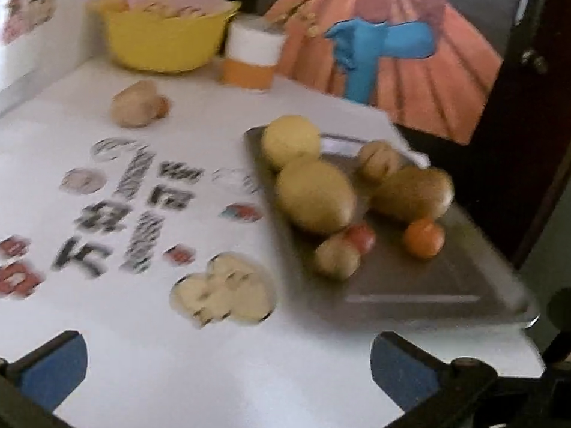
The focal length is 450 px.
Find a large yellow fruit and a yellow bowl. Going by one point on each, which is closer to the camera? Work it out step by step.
Large yellow fruit: pixel (290, 137), depth: about 39.8 cm
Yellow bowl: pixel (143, 39), depth: about 54.7 cm
Depths: 39.8 < 54.7
Closer to the camera: large yellow fruit
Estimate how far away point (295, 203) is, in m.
0.323
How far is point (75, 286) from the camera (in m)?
0.241
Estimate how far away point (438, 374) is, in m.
0.094
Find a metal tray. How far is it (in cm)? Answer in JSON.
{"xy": [470, 286], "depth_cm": 31.2}
